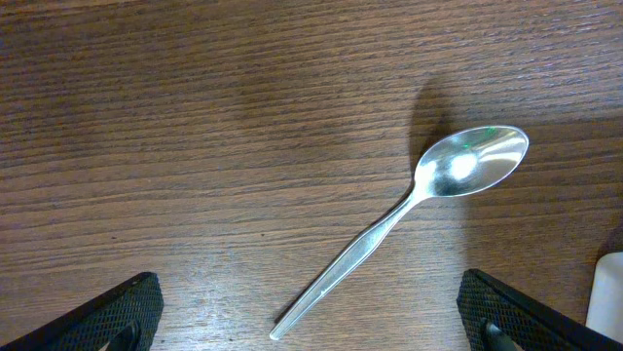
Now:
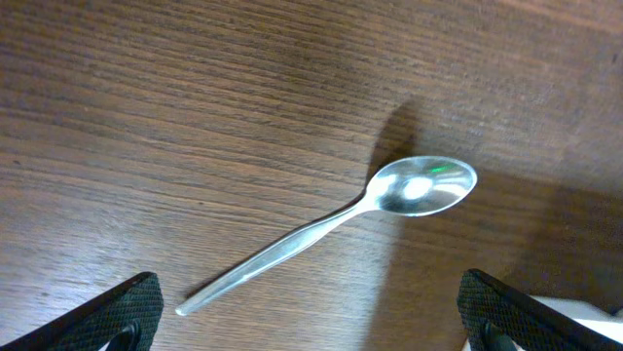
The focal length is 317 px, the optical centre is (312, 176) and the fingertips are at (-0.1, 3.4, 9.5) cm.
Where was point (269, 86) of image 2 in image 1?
[290, 111]
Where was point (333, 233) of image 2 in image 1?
[394, 231]
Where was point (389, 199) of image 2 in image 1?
[441, 184]
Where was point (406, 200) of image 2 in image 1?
[458, 180]
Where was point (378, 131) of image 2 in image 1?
[407, 120]
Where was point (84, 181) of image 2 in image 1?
[164, 240]
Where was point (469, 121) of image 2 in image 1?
[505, 78]
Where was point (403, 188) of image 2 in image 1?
[449, 170]
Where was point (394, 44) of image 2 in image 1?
[397, 31]
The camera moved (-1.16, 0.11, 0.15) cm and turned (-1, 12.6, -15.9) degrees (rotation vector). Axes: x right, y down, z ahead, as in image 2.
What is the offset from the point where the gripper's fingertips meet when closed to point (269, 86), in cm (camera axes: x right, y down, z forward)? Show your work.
In image 1: (290, 111)
Lens distortion: small
Without the rotation = (290, 111) rotated by (1, -12.6, 15.9) degrees = (239, 89)
Parallax in x = 239 - 269 = -30 px
Pixels from centre = 239 - 312 = -73 px
Depth = (focal length * move right - pixels from centre * move ahead) / parallax = (317 * (-1.16) - (-73) * 0.15) / (-30) = (-367.72 - (-10.95)) / (-30) = -356.77 / (-30) = 11.9 cm
Right of the camera = (x - centre x) * depth / focal length = (269 - 312) * 11.9 / 317 = -1.6 cm
Down from the camera = (y - centre y) * depth / focal length = (86 - 176) * 11.9 / 317 = -3.4 cm
Offset = (right, down, depth) - fingertips = (-1.6, -3.4, 11.9) - (-0.1, 3.4, 9.5) = (-1.5, -6.8, 2.4) cm
Between the fingers? no
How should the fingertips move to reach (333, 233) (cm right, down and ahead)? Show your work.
In image 1: (394, 231)
Lens distortion: small
Without the rotation = (394, 231) rotated by (1, -12.6, 15.9) degrees = (307, 234)
Parallax in x = 307 - 333 = -26 px
Pixels from centre = 307 - 312 = -5 px
Depth = (focal length * move right - pixels from centre * move ahead) / parallax = (317 * (-1.16) - (-5) * 0.15) / (-26) = (-367.72 - (-0.75)) / (-26) = -366.97 / (-26) = 14.1 cm
Right of the camera = (x - centre x) * depth / focal length = (333 - 312) * 14.1 / 317 = 0.9 cm
Down from the camera = (y - centre y) * depth / focal length = (233 - 176) * 14.1 / 317 = 2.5 cm
Offset = (right, down, depth) - fingertips = (0.9, 2.5, 14.1) - (-0.1, 3.4, 9.5) = (1.0, -0.9, 4.6) cm
Between the fingers? no
